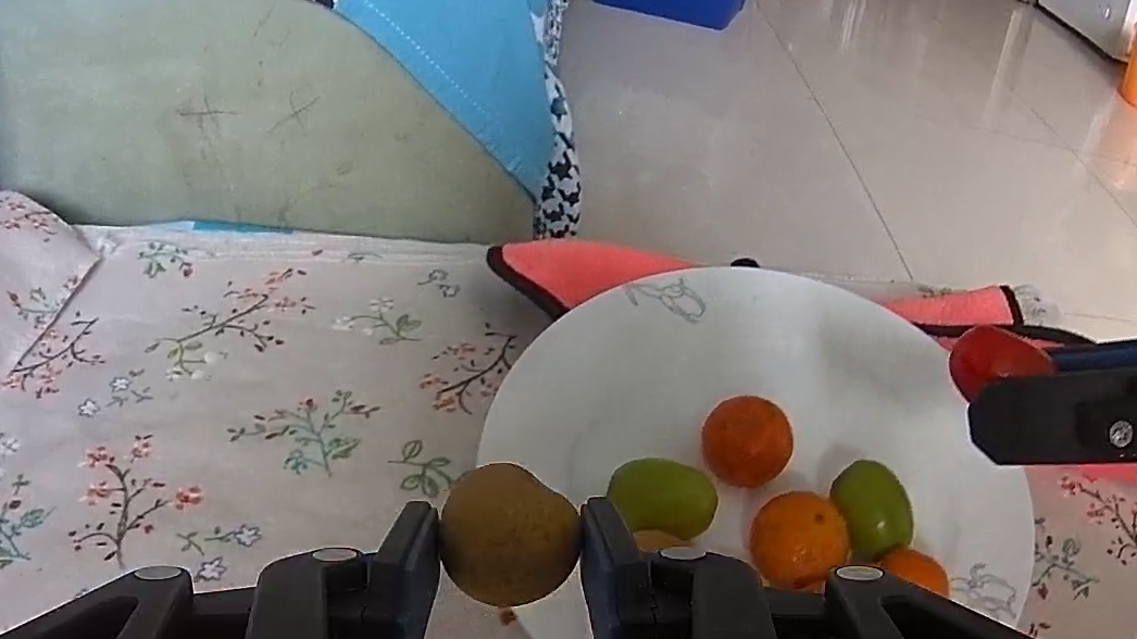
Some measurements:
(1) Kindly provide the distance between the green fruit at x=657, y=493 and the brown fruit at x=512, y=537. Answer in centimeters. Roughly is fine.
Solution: 12cm.
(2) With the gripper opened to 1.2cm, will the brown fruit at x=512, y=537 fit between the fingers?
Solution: No.
